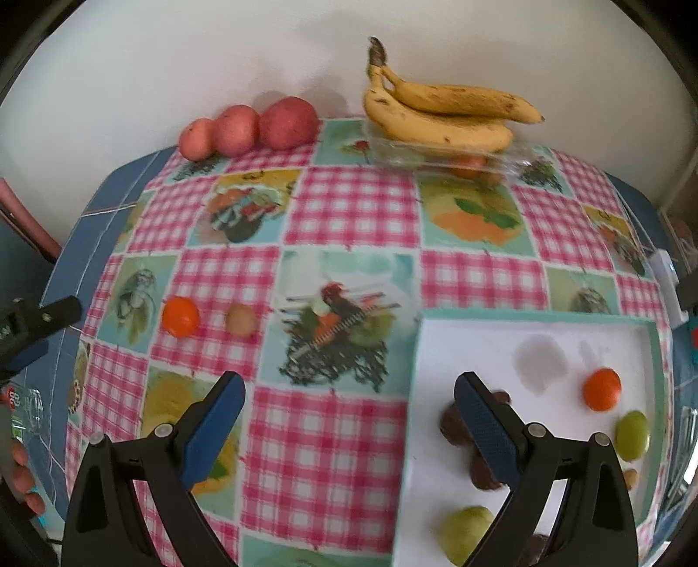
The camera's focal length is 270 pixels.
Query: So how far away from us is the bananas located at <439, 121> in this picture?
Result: About 8.4 inches.
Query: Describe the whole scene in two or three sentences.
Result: A table is covered with a pink and white checked cloth decorated with food pictures. Three reddish round fruits and some bananas sit along the far edge, two small round items lie on the left, and a white tray with a green rim holds more fruit on the right. Black gripper fingers with blue pads reach in from the bottom of the view.
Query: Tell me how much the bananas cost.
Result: The photo can't show their price.
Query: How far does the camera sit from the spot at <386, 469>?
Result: About 6.2 inches.
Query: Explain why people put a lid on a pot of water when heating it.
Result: A lid traps heat and steam, so the water boils sooner and uses less energy.
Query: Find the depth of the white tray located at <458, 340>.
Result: About 7.3 inches.
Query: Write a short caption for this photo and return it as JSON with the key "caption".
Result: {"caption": "Fruit on a checked tablecloth beside a white tray, seen past black gripper fingers"}
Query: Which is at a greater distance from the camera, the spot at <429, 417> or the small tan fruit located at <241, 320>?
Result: The small tan fruit located at <241, 320>.
